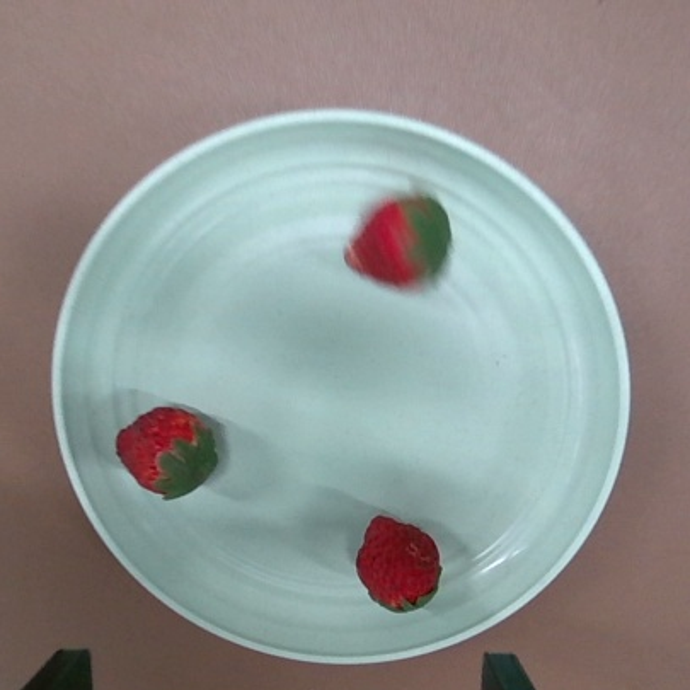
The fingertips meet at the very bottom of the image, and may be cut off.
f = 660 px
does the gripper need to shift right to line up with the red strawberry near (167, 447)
Nope
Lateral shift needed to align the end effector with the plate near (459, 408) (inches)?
To be in line with the plate, the fingertips should slide 2.3 in to the right.
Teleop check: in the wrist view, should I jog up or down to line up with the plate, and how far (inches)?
To bring the jaws onto the plate vertically in the wrist view, the gripper should travel 2.3 in up.
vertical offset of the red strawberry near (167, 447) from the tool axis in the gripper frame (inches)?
From the hand camera's perspective, the red strawberry near (167, 447) is offset from the gripper centerline by 1.8 in up.
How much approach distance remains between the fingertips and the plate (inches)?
The gripper's remaining advance to be level with the plate is 3.5 in.
